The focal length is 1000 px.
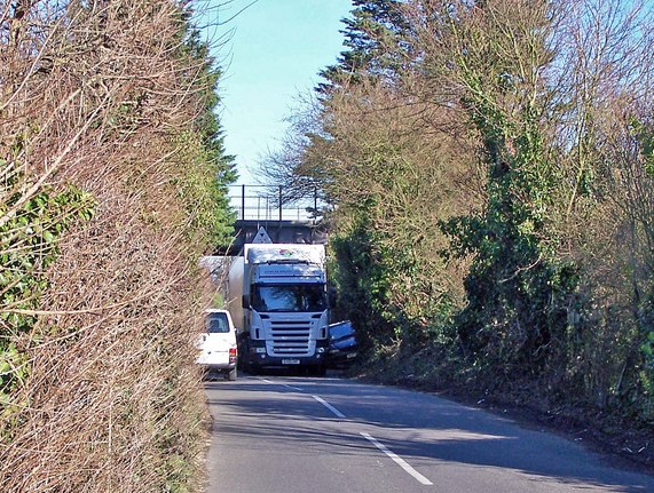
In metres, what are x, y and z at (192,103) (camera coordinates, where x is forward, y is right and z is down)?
(12.11, -1.62, -1.73)

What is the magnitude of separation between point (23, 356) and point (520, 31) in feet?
59.2

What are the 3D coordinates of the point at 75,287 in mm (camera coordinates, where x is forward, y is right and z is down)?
(5954, -1502, 246)

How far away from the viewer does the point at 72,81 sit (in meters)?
7.89

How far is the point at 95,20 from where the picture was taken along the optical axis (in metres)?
8.35

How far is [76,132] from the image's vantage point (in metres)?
5.81

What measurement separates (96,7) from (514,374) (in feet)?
50.0

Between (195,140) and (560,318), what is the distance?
857 centimetres

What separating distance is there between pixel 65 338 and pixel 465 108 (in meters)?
17.7

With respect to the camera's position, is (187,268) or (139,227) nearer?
(139,227)

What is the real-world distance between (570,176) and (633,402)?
250 inches

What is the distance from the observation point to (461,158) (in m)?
30.4

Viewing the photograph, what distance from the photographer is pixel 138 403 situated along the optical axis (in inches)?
289

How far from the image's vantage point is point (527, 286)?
20.5 m

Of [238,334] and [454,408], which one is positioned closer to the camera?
[454,408]

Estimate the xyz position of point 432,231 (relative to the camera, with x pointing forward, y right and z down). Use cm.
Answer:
(3077, 326, -46)

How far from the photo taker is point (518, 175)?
20527 mm

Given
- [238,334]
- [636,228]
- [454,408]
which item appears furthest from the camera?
[238,334]

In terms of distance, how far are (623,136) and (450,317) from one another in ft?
38.9

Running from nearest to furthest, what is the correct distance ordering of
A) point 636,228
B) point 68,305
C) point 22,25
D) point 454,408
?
1. point 68,305
2. point 22,25
3. point 636,228
4. point 454,408

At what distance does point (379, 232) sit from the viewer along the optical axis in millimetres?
31930

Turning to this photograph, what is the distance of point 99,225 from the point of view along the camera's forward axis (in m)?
6.56

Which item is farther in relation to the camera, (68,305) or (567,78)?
(567,78)
